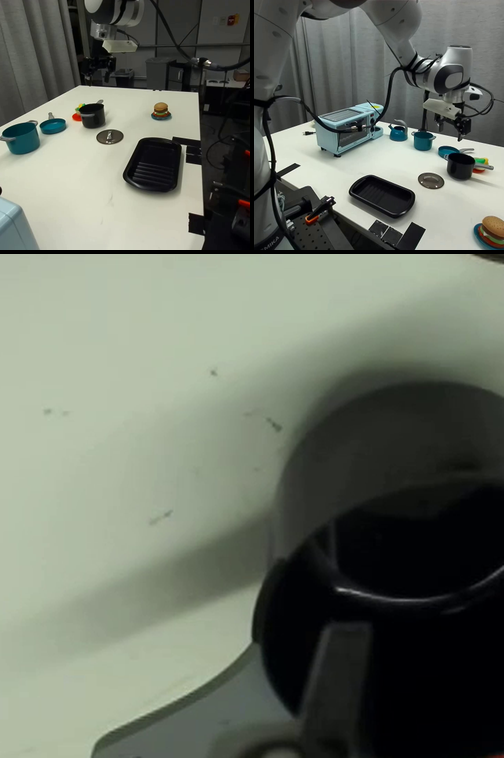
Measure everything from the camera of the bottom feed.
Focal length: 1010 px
| camera depth of the spot at pixel (x=182, y=586) | 407 millimetres. |
| Euclidean the spot at pixel (x=321, y=490)–the spot at pixel (x=218, y=684) | 76 millimetres. |
| distance camera to the pot near (x=466, y=642) | 371 millimetres. |
